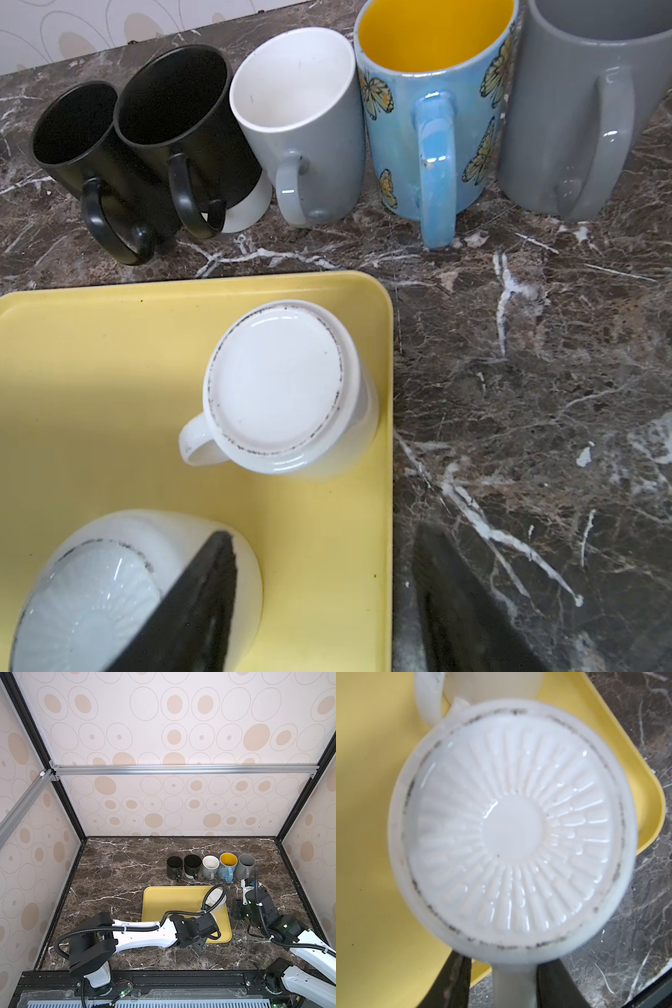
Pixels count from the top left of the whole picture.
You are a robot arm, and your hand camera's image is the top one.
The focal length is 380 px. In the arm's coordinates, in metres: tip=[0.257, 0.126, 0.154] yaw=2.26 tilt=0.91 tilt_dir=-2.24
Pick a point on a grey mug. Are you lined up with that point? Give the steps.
Grey mug: at (603, 105)
Spot straight below the gripper: (383, 526)
Error right in the image ≈ 0.123 m
Error up in the image ≈ 0.165 m
Image right, in the arm's axes = (cos(yaw), sin(yaw)) = (cos(2.26), sin(2.26)) = (-0.636, 0.772)
Image up, in the arm's axes = (-sin(yaw), cos(yaw)) = (-0.772, -0.636)
Move = error right × image right + error up × image up = 0.123 × (-0.636, 0.772) + 0.165 × (-0.772, -0.636) = (-0.206, -0.010) m
Goal = tip + move = (0.257, 0.126) + (-0.206, -0.010) = (0.051, 0.116) m
Length of the move = √((-0.206)² + (-0.010)²) = 0.206 m
Lined up (within 0.02 m)? 0.206 ≥ 0.02, so no
